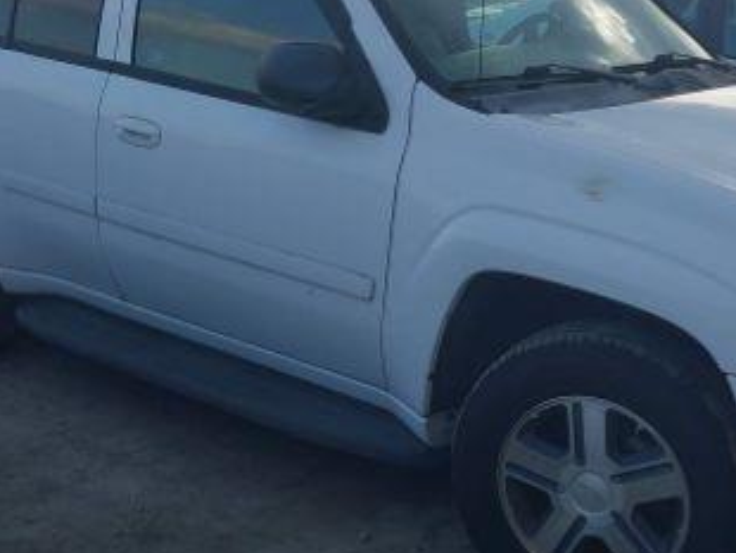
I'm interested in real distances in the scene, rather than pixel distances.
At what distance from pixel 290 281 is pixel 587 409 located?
40.5 inches

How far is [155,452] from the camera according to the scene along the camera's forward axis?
179 inches

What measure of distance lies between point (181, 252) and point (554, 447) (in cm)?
141

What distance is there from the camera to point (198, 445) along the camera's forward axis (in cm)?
459

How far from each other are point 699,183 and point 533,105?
2.08ft

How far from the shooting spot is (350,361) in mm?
3811

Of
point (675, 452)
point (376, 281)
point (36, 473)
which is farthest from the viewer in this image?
point (36, 473)

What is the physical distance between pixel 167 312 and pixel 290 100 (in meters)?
1.05

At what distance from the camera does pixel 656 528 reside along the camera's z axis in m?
3.27

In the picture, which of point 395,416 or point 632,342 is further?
point 395,416

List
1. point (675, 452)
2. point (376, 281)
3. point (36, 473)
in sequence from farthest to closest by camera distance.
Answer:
1. point (36, 473)
2. point (376, 281)
3. point (675, 452)

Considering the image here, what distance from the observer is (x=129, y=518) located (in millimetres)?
4077

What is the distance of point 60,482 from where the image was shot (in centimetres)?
432

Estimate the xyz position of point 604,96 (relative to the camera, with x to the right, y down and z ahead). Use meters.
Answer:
(0.68, -0.52, 3.80)

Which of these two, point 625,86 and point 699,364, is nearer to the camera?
point 699,364

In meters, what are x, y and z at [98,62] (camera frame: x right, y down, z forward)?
(-0.88, -0.70, 4.46)

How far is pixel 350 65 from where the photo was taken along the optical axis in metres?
3.69

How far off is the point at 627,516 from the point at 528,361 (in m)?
0.45

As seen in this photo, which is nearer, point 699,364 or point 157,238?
point 699,364

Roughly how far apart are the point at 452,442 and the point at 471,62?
1.06 meters

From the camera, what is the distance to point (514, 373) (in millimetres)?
3336

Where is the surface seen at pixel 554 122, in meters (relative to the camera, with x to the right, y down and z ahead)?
(0.49, -0.41, 3.49)

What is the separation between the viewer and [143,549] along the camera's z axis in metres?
3.88
